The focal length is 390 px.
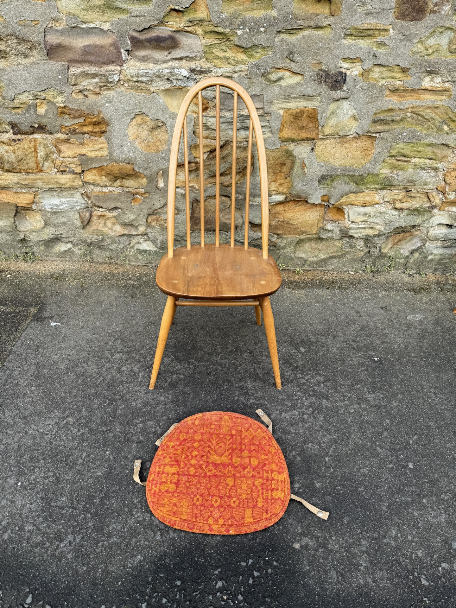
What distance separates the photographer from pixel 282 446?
1.33 m

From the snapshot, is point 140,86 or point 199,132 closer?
point 199,132

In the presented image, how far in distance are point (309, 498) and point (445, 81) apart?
6.24 ft

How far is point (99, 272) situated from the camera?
2.27m

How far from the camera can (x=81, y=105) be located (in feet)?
6.21

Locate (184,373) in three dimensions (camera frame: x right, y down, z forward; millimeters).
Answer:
(-180, 288, 1615)

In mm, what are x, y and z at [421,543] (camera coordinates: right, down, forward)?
(534, 662, 1074)

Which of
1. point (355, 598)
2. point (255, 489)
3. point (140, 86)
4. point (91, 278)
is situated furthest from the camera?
point (91, 278)

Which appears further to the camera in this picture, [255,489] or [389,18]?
[389,18]

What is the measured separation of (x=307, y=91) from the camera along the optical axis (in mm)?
1828

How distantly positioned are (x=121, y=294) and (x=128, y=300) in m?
0.08

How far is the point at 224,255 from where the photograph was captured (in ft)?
5.19

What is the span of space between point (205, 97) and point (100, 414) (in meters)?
1.50

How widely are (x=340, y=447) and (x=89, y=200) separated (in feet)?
5.81

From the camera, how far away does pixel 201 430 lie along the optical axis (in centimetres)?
136

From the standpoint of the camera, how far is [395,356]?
1.72 metres

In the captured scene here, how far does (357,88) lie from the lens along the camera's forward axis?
182 centimetres

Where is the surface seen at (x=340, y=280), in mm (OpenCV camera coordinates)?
(655, -135, 2252)

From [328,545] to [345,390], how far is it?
604mm

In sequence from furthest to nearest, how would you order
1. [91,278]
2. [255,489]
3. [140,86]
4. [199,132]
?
[91,278] > [140,86] > [199,132] > [255,489]

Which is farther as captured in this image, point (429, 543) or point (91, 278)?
point (91, 278)

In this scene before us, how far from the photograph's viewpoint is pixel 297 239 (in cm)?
223

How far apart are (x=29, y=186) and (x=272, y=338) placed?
1.61m
